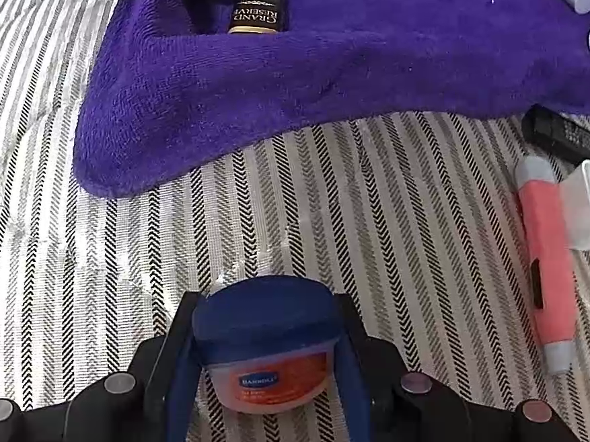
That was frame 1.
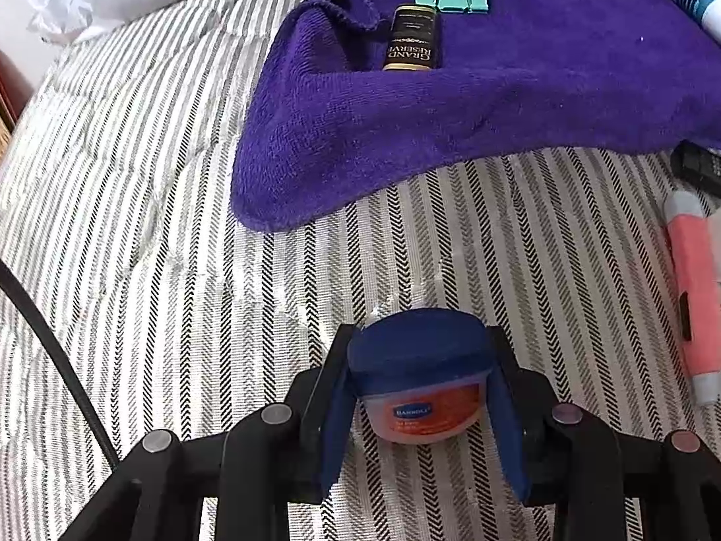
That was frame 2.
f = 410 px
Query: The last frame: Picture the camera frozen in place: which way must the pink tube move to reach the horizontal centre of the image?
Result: Left
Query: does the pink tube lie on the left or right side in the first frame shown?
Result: Right
